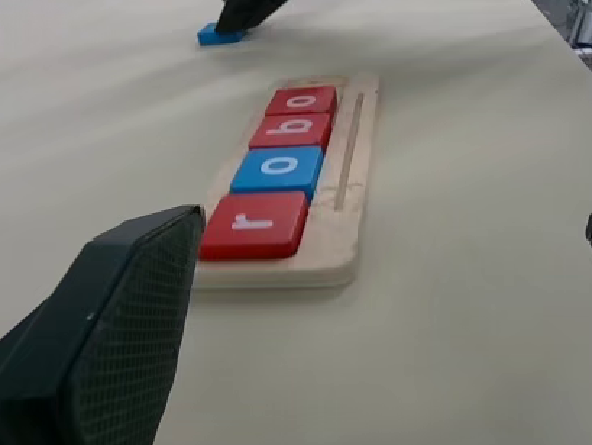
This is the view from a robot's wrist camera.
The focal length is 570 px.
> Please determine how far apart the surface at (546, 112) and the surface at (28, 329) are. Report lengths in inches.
It comes to 10.7 inches.
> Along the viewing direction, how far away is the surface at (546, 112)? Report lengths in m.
Roughly 0.279 meters.
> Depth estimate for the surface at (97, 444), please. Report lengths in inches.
Estimated at 2.6 inches.
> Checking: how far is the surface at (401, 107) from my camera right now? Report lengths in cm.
The surface at (401, 107) sits about 31.1 centimeters away.
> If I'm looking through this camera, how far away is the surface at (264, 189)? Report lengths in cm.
It's roughly 22.8 centimeters from the lens.
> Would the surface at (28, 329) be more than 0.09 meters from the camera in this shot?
No
